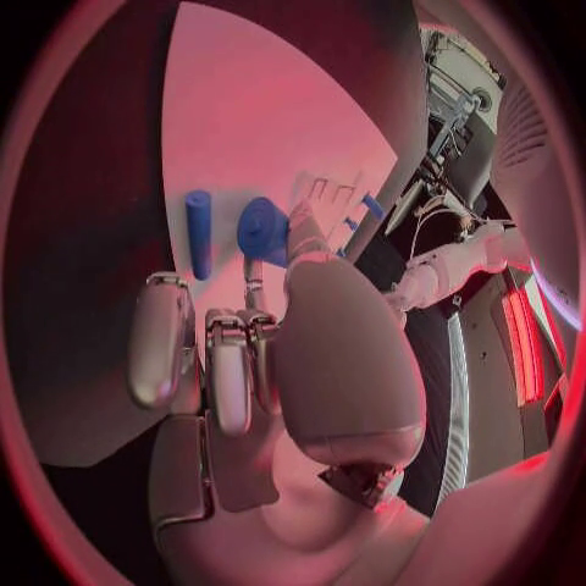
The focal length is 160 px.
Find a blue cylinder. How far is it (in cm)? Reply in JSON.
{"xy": [198, 233], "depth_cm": 7.9}
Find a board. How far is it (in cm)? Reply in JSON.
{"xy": [269, 110], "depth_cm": 7.3}
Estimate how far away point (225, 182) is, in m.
0.088
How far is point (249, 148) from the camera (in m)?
0.083
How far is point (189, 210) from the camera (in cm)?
7.1
